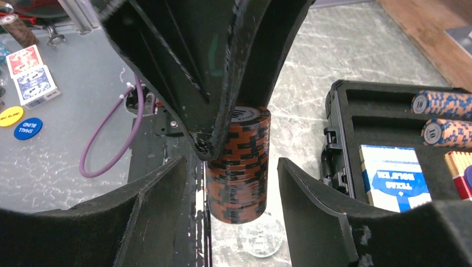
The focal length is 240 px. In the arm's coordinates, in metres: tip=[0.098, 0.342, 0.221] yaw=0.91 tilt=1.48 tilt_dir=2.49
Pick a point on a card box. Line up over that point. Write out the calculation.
Card box: at (392, 175)
Spot straight below the gripper: (231, 162)
Error right in the image ≈ 0.171 m
Error up in the image ≈ 0.048 m (as if seen from straight overhead; perspective puts the point's pixel below the landing spot)
Image right, in the arm's axes = (cos(yaw), sin(yaw)) = (cos(0.91), sin(0.91)) = (0.614, 0.790)
Image up, in the arm's axes = (-sin(yaw), cos(yaw)) = (-0.790, 0.614)
Move = error right * image right + error up * image up = 0.171 * (0.614, 0.790) + 0.048 * (-0.790, 0.614) = (0.067, 0.165) m
New position = tip + move = (0.098, 0.342) + (0.067, 0.165) = (0.165, 0.507) m
Length of the move = sqrt(0.067^2 + 0.165^2) = 0.178 m
Lined up to begin with (within 0.02 m)? 0.178 >= 0.02, so no
